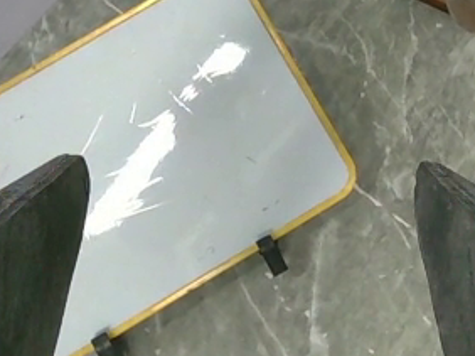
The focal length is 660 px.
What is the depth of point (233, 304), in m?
0.530
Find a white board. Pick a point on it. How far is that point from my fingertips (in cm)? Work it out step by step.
Where the fingertips would meet: at (261, 175), depth ≈ 14.9 cm
White board: at (202, 134), depth ≈ 51.3 cm
Ahead = object depth − fingertip depth = 51.3 − 14.9 = 36.4 cm
Right of the fingertips ≈ -4.2 cm
Down from the fingertips ≈ 1.4 cm
Straight-line distance = √(ahead² + right² + down²) = √(36.4² + (-4.2)² + 1.4²) = 36.7 cm
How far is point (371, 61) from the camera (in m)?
0.590
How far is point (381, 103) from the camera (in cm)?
57.0
